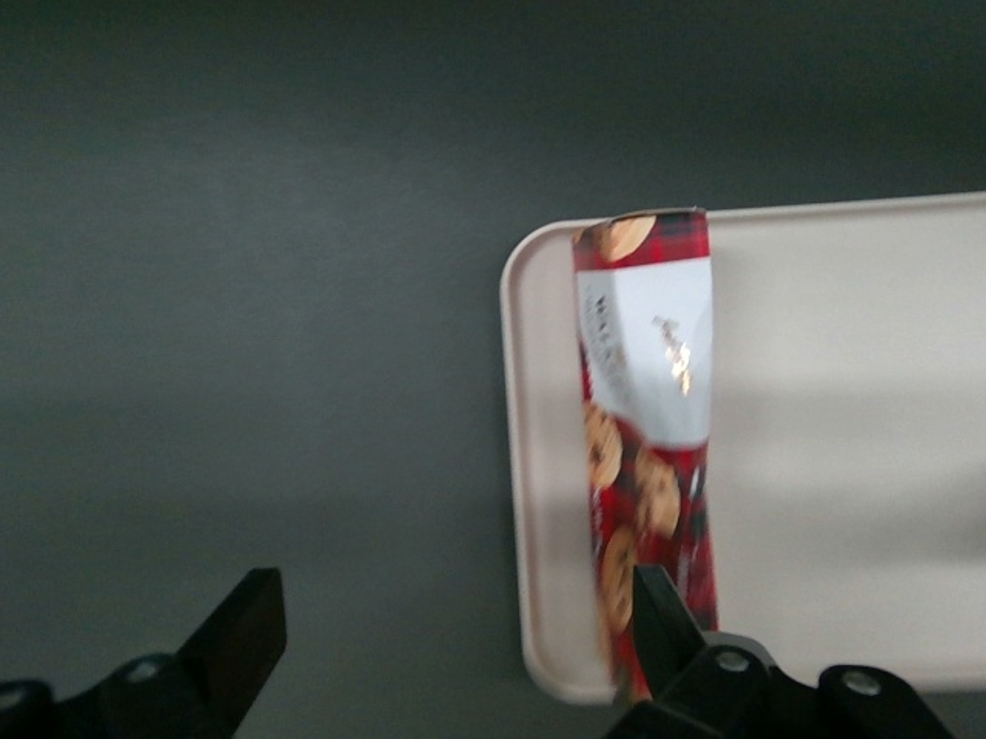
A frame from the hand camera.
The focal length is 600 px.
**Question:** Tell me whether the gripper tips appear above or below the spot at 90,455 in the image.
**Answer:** below

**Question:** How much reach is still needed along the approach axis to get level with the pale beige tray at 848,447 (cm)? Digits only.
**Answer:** 16.3

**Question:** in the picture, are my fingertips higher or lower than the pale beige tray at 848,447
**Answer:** lower

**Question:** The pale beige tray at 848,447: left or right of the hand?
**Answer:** right

